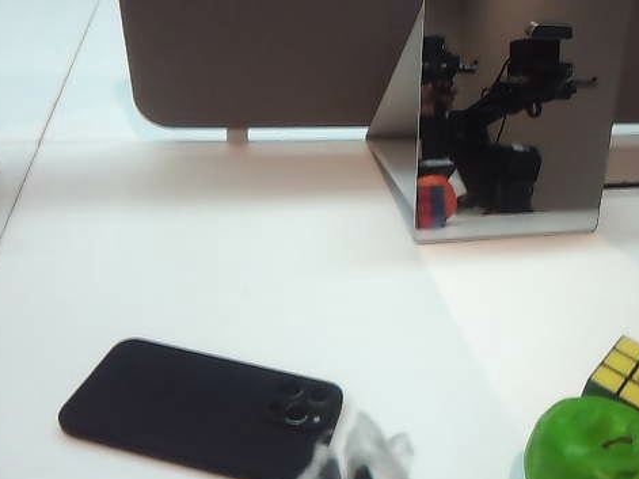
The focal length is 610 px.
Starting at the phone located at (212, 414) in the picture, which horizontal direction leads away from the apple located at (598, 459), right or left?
Left.

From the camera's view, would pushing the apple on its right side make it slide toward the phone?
Yes.

